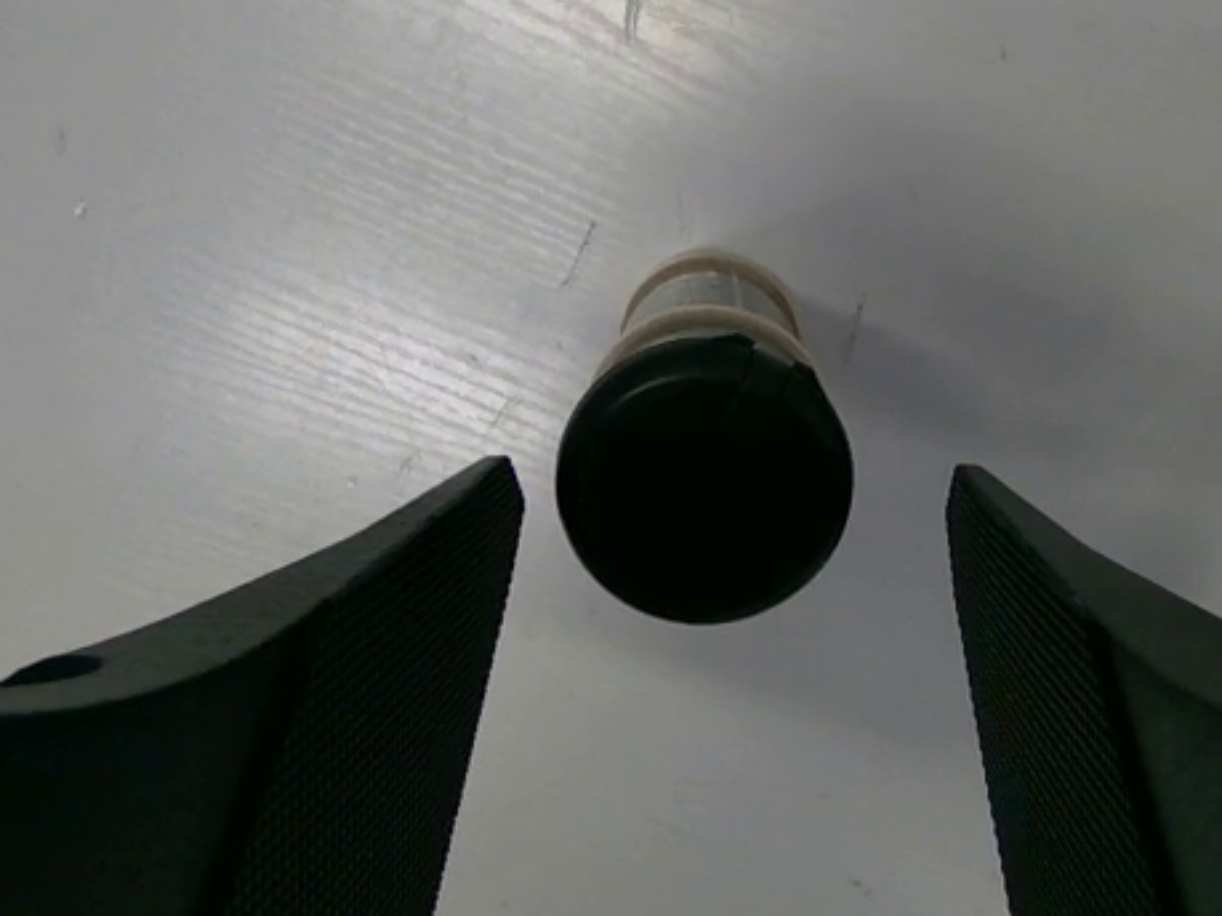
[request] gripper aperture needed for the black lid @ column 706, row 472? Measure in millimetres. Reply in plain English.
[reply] The black lid @ column 706, row 472 is approximately 40 mm in width.
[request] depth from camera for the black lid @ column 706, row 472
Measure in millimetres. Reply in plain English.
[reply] The black lid @ column 706, row 472 has a depth from the camera of 139 mm.
